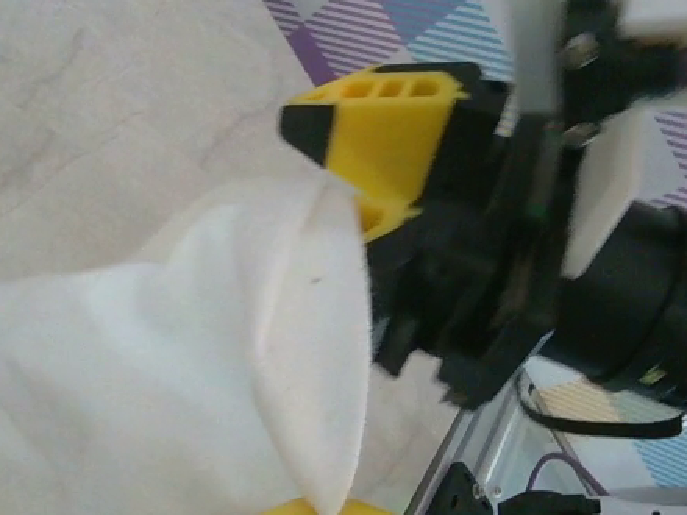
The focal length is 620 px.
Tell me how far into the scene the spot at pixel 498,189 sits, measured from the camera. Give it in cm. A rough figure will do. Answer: 17cm
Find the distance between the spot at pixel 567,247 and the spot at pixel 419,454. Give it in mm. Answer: 434mm
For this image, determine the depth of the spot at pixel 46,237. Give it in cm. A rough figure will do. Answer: 37cm
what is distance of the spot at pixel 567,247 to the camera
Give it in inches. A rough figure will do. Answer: 6in
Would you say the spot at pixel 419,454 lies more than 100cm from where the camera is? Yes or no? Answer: no
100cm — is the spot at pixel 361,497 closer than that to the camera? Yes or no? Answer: yes
